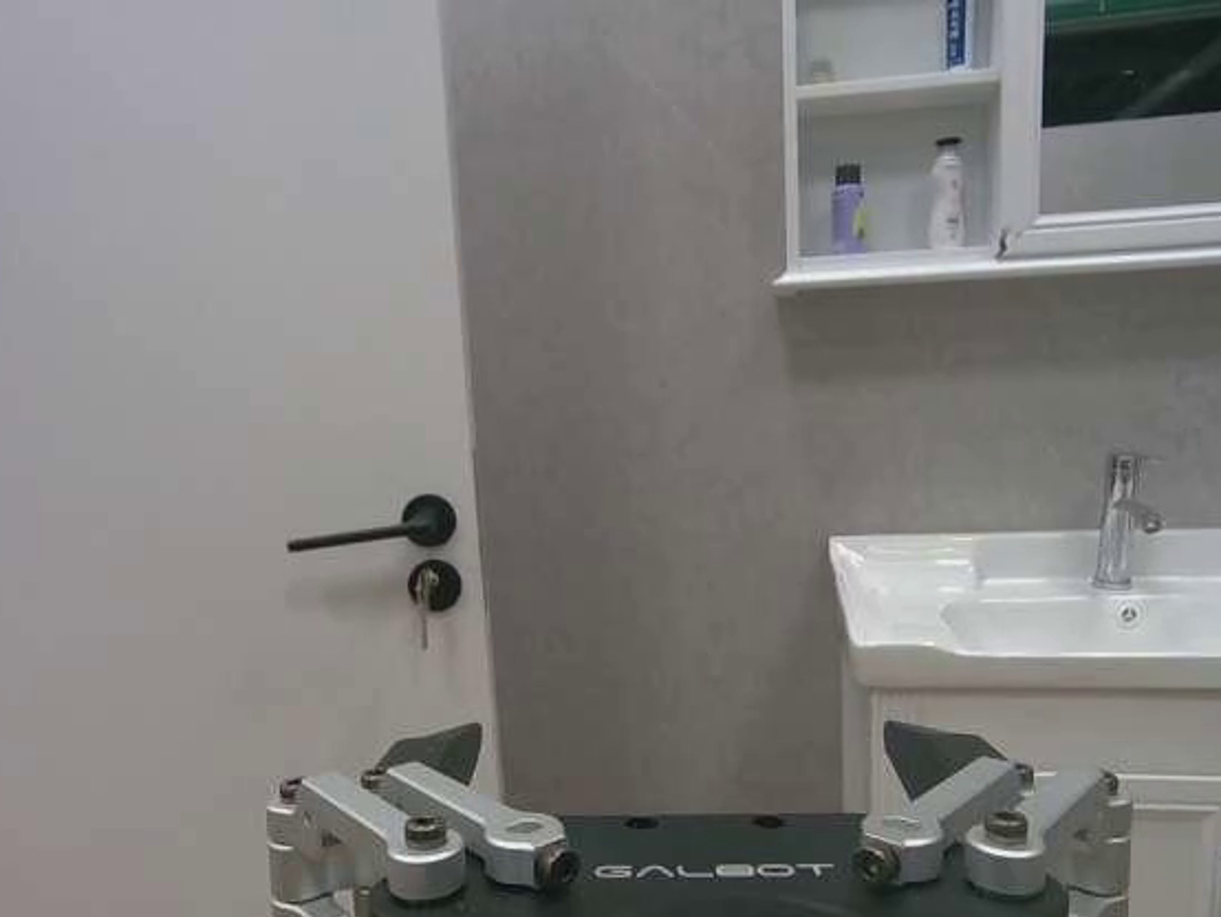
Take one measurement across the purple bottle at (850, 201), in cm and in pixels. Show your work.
Real size ≈ 11.9 cm
Opposite edges: (850, 164), (850, 252)
Apparent size = 252 - 164 = 88 px
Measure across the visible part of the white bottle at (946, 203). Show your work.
Real size ≈ 14.7 cm
Opposite edges: (946, 139), (946, 247)
Apparent size = 247 - 139 = 108 px
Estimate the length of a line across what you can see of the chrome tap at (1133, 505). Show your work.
Real size ≈ 19.0 cm
Opposite edges: (1124, 589), (1139, 455)
Apparent size = √((1139 - 1124)² + (589 - 455)²) = 135 px
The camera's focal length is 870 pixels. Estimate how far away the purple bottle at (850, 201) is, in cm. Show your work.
Depth = focal length · real size / apparent size = 870 · 11.9 / 88 = 117.6 cm
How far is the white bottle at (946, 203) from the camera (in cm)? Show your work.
Depth = focal length · real size / apparent size = 870 · 14.7 / 108 = 118.4 cm
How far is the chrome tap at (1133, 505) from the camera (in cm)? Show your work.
Depth = focal length · real size / apparent size = 870 · 19.0 / 135 = 122.4 cm
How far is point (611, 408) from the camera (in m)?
1.367
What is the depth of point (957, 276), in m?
1.149
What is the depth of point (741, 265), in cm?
129.9
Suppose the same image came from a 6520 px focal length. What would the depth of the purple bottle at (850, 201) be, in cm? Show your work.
Depth = focal length · real size / apparent size = 6520 · 11.9 / 88 = 881.7 cm
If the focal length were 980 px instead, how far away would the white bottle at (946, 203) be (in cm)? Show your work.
Depth = focal length · real size / apparent size = 980 · 14.7 / 108 = 133.4 cm
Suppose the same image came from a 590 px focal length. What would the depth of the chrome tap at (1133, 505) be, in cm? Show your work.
Depth = focal length · real size / apparent size = 590 · 19.0 / 135 = 83.0 cm
